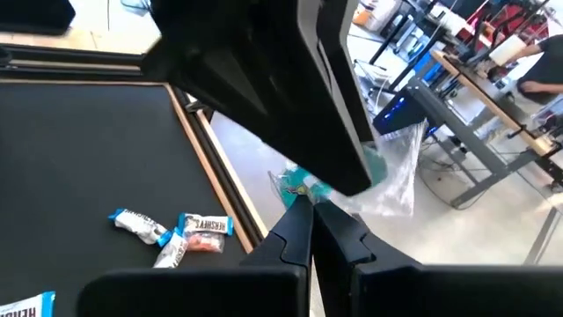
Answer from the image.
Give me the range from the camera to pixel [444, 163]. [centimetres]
308.6 centimetres
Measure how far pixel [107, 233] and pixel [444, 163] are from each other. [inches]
131.1 inches
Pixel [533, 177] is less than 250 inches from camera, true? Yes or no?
yes
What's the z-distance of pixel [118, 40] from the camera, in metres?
0.670 metres
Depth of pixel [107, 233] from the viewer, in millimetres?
410 millimetres
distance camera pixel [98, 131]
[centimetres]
50.5 centimetres
